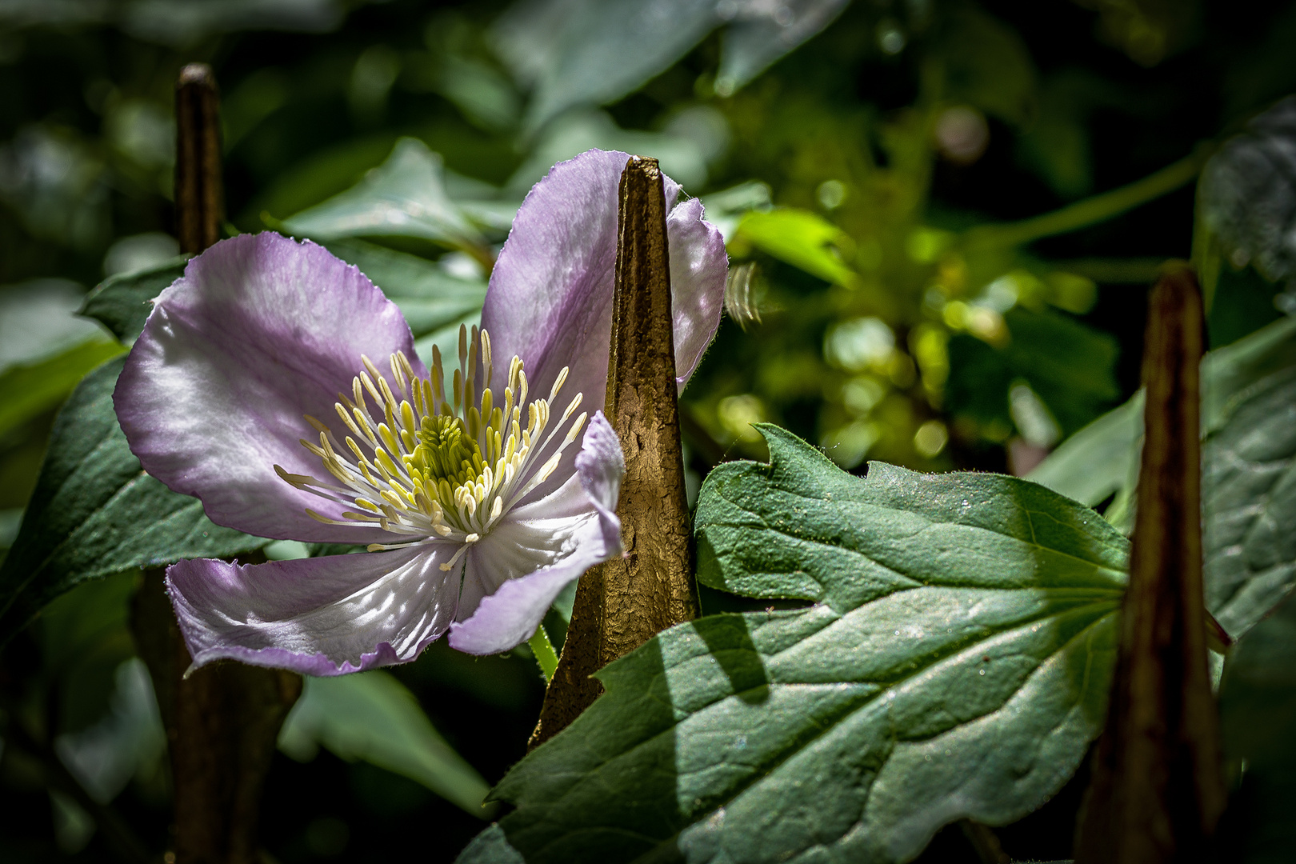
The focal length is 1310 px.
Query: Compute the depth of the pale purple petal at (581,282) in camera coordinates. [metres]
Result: 0.132 m
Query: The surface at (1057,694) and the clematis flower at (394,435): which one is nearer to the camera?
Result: the surface at (1057,694)
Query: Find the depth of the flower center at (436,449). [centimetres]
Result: 13.9 cm
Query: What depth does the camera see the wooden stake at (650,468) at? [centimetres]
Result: 11.6 cm
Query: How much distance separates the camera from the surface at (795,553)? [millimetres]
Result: 119 mm
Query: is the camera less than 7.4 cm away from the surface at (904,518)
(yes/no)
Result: no
